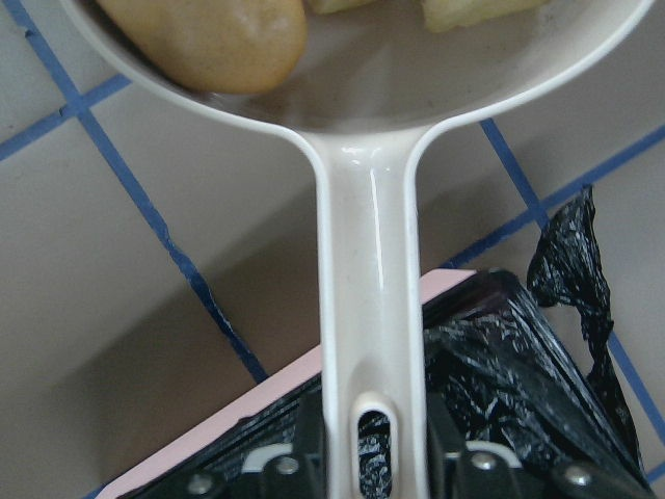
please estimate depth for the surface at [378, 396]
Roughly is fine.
141 millimetres.
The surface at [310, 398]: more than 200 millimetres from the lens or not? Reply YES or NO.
NO.
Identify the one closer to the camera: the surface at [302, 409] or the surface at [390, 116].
The surface at [302, 409].
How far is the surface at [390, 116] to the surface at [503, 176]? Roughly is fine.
243 millimetres.
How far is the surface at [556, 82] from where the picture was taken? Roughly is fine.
150 millimetres.
